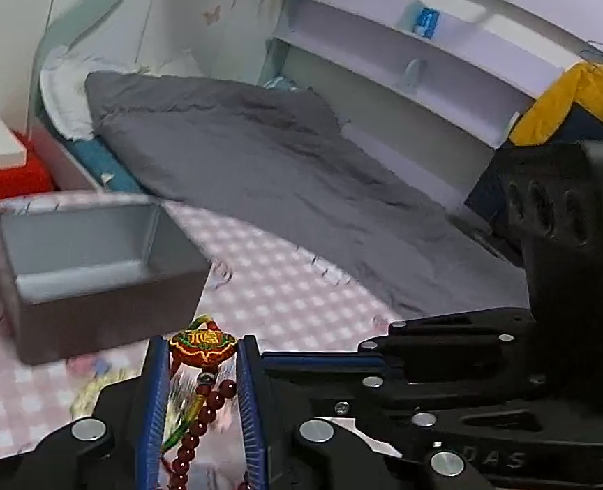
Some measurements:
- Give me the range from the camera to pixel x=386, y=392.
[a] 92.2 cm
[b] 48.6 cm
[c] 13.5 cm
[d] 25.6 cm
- c
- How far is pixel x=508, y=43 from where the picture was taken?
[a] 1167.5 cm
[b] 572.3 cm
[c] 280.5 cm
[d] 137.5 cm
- d
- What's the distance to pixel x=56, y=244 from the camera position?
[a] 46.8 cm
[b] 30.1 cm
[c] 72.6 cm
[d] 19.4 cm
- b
